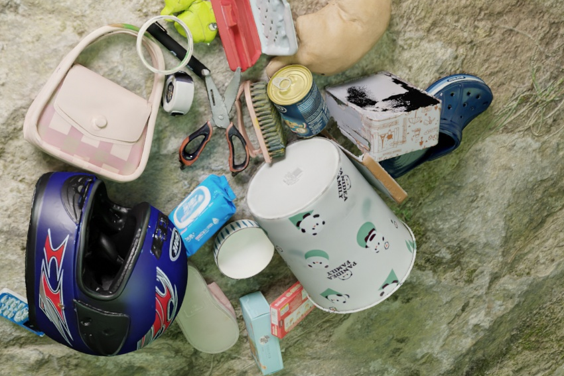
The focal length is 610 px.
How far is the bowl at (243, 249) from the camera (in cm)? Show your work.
Edge pixels: (213, 249), (274, 249)
True size ≈ 11.6 cm
Size in the image = 274 - 213 = 61 px
Depth = focal length × true size / size in the image = 610 × 11.6 / 61 = 116.0 cm
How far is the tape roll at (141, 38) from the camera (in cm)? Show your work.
Edge pixels: (164, 15), (164, 75)
True size ≈ 9.0 cm
Size in the image = 75 - 15 = 60 px
Depth = focal length × true size / size in the image = 610 × 9.0 / 60 = 91.5 cm
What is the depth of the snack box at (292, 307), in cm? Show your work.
Edge pixels: (271, 333), (309, 298)
True size ≈ 10.6 cm
Size in the image = √((309 - 271)² + (333 - 298)²) = 52 px
Depth = focal length × true size / size in the image = 610 × 10.6 / 52 = 124.3 cm
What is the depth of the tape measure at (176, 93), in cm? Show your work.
Edge pixels: (178, 71), (178, 115)
True size ≈ 6.9 cm
Size in the image = 115 - 71 = 44 px
Depth = focal length × true size / size in the image = 610 × 6.9 / 44 = 95.7 cm
